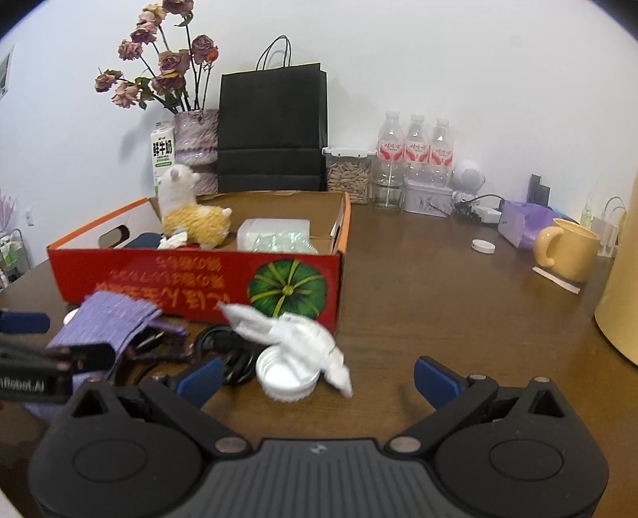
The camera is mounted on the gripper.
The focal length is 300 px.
(1) how far away is pixel column 234, row 463 from pixel column 572, row 237
I need it in cm.
Solution: 49.7
(2) Which is nearer in depth, pixel column 572, row 237 or pixel column 299, row 364?
Solution: pixel column 299, row 364
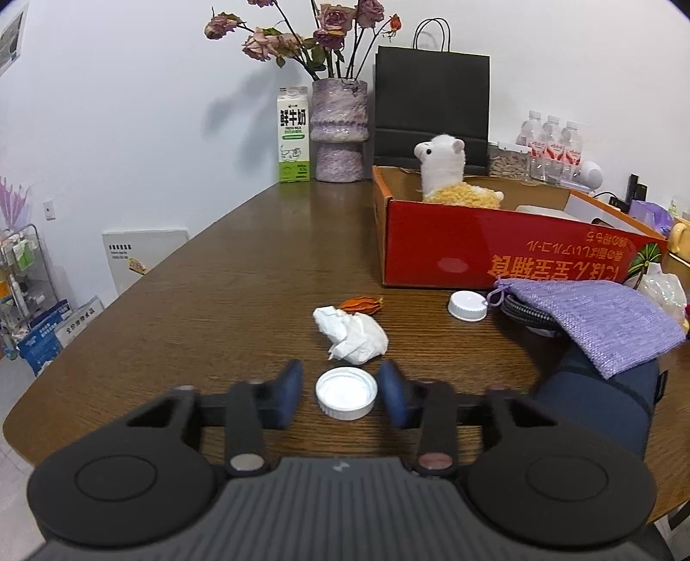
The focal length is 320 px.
(3) how far away is pixel column 537, row 255 from pixel column 556, row 401
I need it in cm.
Solution: 15.5
(4) Which is nearer in depth, pixel column 505, row 200 or pixel column 377, row 39?
Solution: pixel column 505, row 200
